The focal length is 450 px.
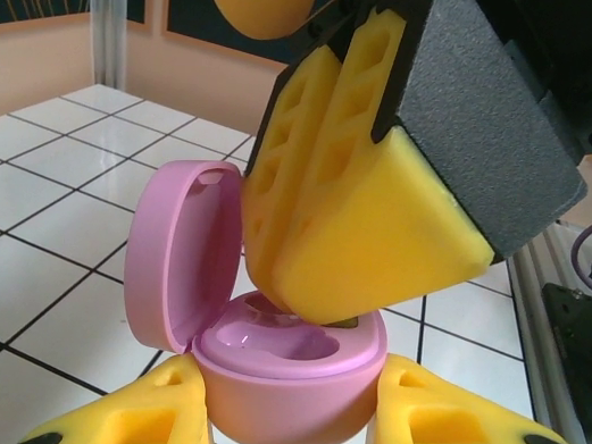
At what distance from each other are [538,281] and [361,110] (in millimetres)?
552

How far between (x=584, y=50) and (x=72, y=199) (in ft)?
1.600

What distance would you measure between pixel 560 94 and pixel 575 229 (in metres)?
0.693

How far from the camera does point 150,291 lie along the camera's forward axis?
0.080 m

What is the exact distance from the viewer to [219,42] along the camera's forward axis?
733 mm

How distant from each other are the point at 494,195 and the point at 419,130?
0.069 feet

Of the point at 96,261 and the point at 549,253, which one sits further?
the point at 549,253

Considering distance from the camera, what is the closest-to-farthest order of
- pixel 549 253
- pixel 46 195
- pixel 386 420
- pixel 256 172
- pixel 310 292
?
1. pixel 386 420
2. pixel 310 292
3. pixel 256 172
4. pixel 46 195
5. pixel 549 253

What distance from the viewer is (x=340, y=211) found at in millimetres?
79

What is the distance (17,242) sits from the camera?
1.338ft

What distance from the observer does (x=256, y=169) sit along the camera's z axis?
0.377ft

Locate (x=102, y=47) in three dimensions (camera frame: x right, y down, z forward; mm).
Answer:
(-336, -304, 764)

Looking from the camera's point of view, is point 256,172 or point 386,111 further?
point 256,172

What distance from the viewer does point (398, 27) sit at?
8.4cm

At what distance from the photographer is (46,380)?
303mm

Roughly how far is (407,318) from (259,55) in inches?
19.33

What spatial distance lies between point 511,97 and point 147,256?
74mm

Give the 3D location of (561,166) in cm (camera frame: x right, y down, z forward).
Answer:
(5.5, -1.1, 9.4)

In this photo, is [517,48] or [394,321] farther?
[394,321]

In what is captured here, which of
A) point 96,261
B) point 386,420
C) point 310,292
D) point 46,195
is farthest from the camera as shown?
point 46,195

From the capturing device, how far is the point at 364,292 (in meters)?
0.088

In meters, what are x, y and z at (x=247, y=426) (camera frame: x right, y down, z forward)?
(-0.009, 0.036, 0.078)

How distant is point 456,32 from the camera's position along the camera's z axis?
0.261 feet
